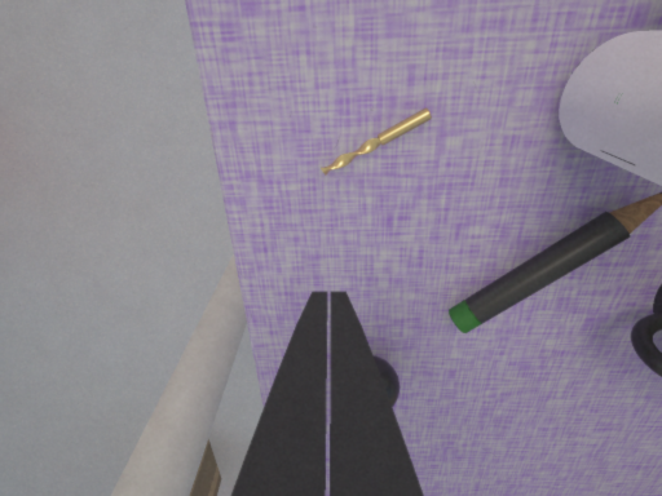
Q: How far from the camera would you say point (647, 248) is?
[1] 34.1 centimetres
[2] 21.7 centimetres
A: [2]
Q: How far from the camera would you say the marker near (552, 264) is?
[1] 20.6 centimetres
[2] 40.8 centimetres
[3] 81.2 centimetres
A: [1]
Q: How far from the camera would you say point (194, 25) is?
[1] 33.7 centimetres
[2] 68.3 centimetres
[3] 16.7 centimetres
A: [3]
Q: How far from the camera would you say point (87, 442) is?
[1] 678.4 centimetres
[2] 176.3 centimetres
[3] 345.8 centimetres
[4] 89.8 centimetres
A: [2]
Q: How far from the camera would you say point (322, 160) is?
[1] 19.6 centimetres
[2] 11.9 centimetres
A: [1]
Q: How far from the camera would you say point (318, 101) is?
[1] 18.1 centimetres
[2] 37.9 centimetres
[3] 8.7 centimetres
A: [1]
